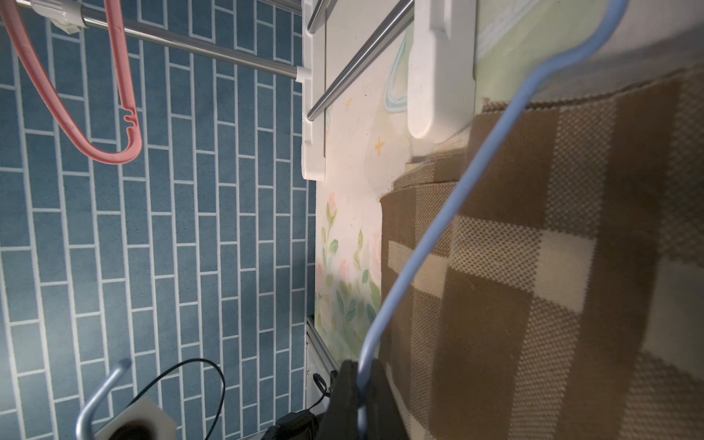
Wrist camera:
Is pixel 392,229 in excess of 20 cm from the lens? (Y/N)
Y.

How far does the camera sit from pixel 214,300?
57.6 cm.

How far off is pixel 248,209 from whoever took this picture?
58.5 cm.

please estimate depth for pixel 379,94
32.4 cm.

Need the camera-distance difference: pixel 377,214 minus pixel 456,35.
15.4 cm.

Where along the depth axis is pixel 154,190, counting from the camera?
50.4 cm.

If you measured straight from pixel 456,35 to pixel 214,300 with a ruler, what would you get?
63.5 cm.

